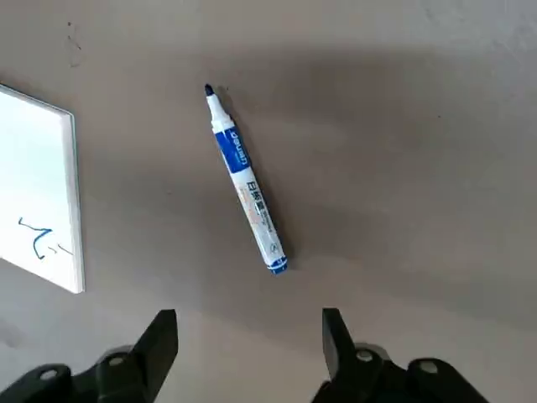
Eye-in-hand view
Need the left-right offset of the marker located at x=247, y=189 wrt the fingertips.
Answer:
The arm's lateral step to align the jaws with the marker located at x=247, y=189 is 0.006 meters left.
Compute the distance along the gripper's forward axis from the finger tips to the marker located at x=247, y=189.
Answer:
Along the tool axis, the marker located at x=247, y=189 sits beyond the tool tip by 0.064 meters.
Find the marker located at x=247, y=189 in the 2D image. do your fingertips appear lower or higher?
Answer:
The fingertips are lower in the 2D image.
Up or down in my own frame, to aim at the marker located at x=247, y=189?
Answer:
In the camera picture, the jaws need to travel toward the marker located at x=247, y=189 by going up.
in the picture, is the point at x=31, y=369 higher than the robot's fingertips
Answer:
No.
